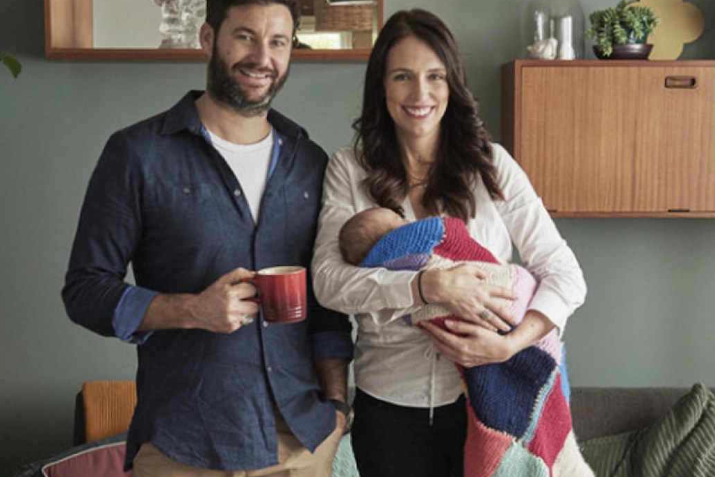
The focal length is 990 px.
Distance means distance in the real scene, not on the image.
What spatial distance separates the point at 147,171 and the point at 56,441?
1797mm

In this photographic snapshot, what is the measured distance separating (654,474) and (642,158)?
94 centimetres

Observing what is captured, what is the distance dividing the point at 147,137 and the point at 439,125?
59 centimetres

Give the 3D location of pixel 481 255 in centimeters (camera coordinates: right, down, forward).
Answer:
(23, 3, 187)

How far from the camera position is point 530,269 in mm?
1985

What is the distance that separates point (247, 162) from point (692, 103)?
5.46ft

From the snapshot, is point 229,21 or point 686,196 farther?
point 686,196

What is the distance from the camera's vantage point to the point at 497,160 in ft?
6.50

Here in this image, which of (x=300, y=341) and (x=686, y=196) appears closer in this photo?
(x=300, y=341)

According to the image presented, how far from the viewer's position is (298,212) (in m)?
1.94

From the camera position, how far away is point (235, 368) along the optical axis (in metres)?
1.85

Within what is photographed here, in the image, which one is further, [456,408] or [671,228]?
[671,228]

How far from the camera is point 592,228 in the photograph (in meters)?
3.33

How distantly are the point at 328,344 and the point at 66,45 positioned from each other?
1537mm

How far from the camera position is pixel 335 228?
1.94m

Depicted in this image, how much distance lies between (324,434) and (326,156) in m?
0.57

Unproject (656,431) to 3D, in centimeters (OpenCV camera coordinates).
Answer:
(86, 55, 285)

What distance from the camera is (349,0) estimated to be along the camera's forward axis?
10.3 ft

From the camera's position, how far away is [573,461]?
1.93 meters

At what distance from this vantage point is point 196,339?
185cm

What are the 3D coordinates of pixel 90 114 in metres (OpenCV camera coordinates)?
(-0.86, -0.40, 3.21)
